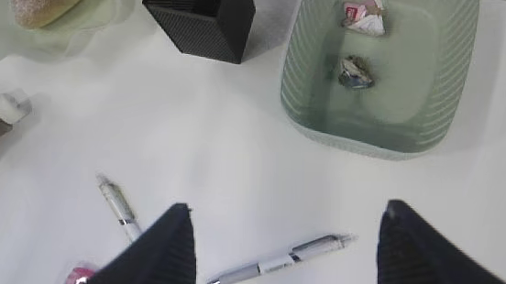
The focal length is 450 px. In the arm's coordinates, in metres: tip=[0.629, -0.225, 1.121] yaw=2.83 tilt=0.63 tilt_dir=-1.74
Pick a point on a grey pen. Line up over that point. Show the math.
Grey pen: pixel (278, 261)
Spot straight below the gripper: (314, 210)
Offset right in the picture ≈ -0.035 m
Offset up in the picture ≈ -0.047 m
Picture right, in the arm's axes = (cos(yaw), sin(yaw)) = (cos(2.83), sin(2.83)) = (-0.952, 0.307)
Picture up, in the arm's axes = (-sin(yaw), cos(yaw)) = (-0.307, -0.952)
Move = offset right · picture right + offset up · picture up = -0.035 · (-0.952, 0.307) + (-0.047) · (-0.307, -0.952) = (0.048, 0.034) m
Target = tip + move = (0.629, -0.225) + (0.048, 0.034) = (0.677, -0.191) m
Length of the move = √(0.048² + 0.034²) = 0.059 m
Lined up before the move (within 0.02 m)? 0.059 ≥ 0.02, so no
